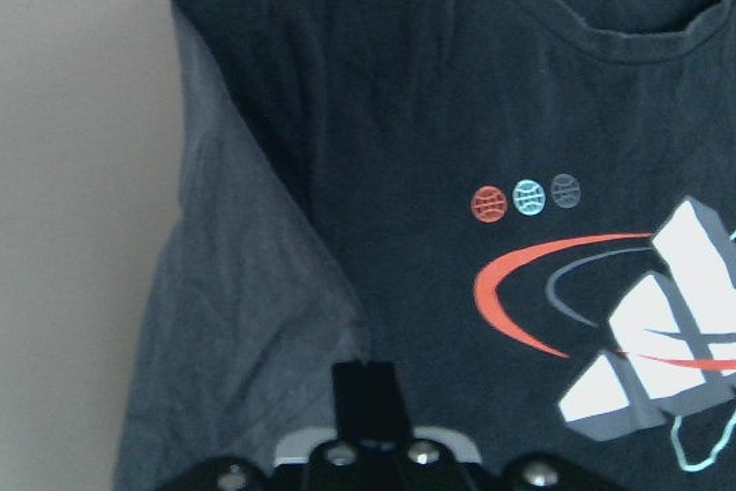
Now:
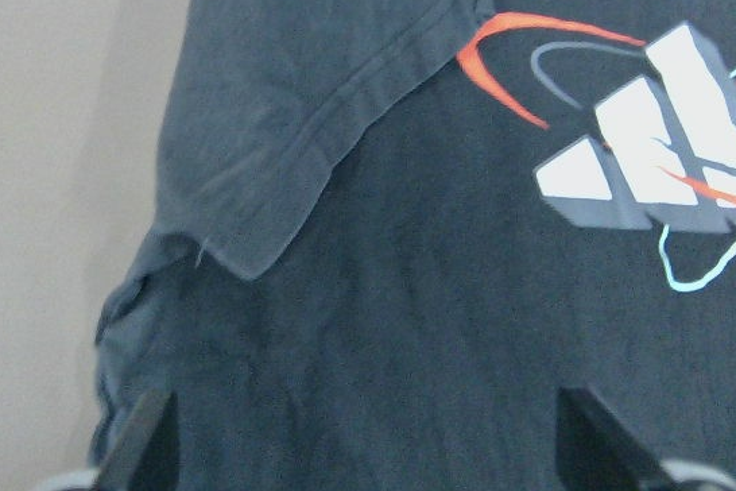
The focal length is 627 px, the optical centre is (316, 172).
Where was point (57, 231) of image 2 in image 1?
out of view
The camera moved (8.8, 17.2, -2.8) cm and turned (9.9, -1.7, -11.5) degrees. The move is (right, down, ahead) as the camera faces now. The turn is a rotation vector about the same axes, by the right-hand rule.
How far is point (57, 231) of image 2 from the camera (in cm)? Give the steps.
Same point in image 1: out of view, so can't triangulate
Depth by eye ~ 22.4 cm
